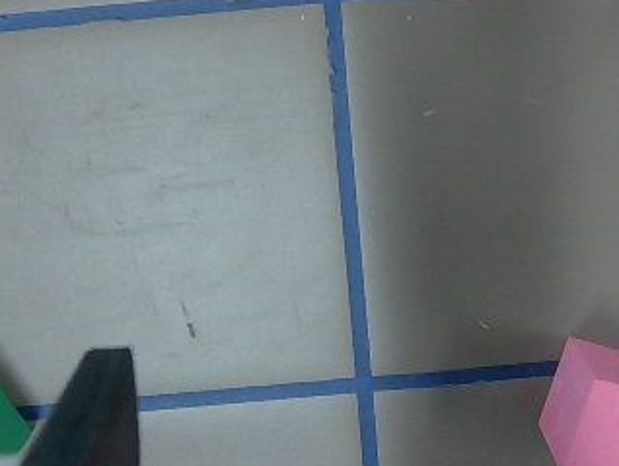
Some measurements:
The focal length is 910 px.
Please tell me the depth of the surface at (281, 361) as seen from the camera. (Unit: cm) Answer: 56.8 cm
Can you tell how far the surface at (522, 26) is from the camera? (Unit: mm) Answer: 507 mm
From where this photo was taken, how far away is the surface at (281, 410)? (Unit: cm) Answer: 57.7 cm
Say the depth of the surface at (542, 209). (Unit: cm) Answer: 53.6 cm
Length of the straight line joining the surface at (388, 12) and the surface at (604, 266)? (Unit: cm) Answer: 19.9 cm
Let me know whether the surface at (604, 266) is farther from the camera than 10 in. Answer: yes
